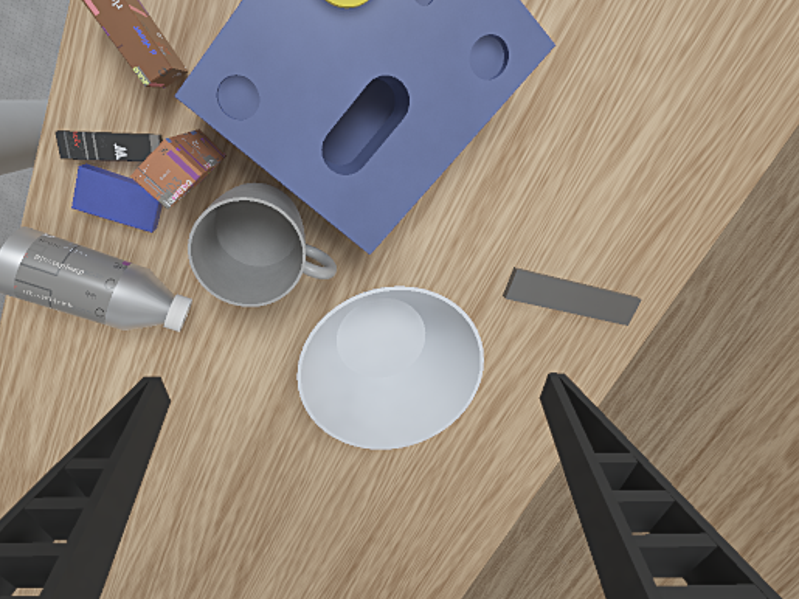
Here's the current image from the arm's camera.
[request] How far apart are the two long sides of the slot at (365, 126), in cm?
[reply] 3.3 cm.
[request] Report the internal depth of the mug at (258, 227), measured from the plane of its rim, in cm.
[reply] 7.8 cm.
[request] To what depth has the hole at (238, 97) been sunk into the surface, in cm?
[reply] 0.6 cm.
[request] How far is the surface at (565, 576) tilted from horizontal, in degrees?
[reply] 90 deg.
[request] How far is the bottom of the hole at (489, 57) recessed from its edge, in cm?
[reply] 0.8 cm.
